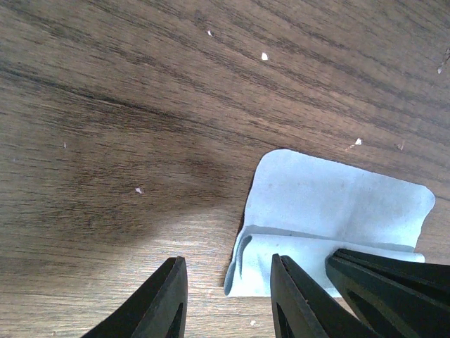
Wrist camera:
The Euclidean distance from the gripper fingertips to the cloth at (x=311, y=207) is 6 centimeters.
